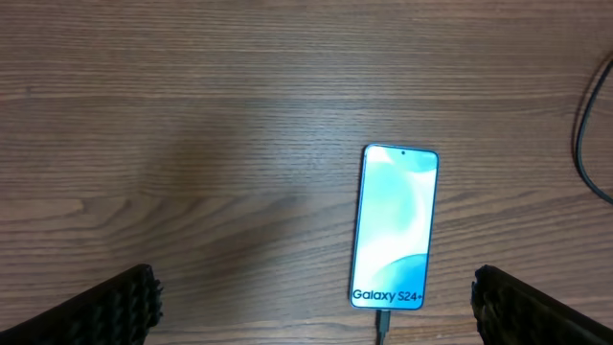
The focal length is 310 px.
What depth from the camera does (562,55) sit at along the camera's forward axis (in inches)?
12.89

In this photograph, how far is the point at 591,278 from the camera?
34.1 cm

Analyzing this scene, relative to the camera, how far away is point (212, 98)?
281 mm

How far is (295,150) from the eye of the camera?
29.2 cm

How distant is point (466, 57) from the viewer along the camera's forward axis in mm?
313

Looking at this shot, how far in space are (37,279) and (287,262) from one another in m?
0.216

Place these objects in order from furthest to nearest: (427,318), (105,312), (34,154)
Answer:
1. (427,318)
2. (34,154)
3. (105,312)

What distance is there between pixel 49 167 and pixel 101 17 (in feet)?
0.447

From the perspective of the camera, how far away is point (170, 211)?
279mm

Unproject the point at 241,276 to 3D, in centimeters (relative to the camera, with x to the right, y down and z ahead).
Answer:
(-6.1, 9.6, 28.9)

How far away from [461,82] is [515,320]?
0.288m

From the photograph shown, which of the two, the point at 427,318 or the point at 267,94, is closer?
the point at 267,94

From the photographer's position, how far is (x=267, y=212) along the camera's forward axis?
0.953ft

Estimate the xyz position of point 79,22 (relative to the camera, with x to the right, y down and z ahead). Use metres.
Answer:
(-0.196, -0.129, 0.264)

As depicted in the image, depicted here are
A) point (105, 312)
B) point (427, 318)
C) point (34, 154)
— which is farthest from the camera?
point (427, 318)

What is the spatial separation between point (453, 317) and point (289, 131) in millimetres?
254

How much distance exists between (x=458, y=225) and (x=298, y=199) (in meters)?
0.167

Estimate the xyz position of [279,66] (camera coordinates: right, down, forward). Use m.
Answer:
(-0.026, -0.099, 0.288)

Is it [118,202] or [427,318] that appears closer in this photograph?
[118,202]

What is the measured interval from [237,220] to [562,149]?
349 mm

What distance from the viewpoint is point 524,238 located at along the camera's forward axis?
32.8 centimetres

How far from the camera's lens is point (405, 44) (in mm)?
304
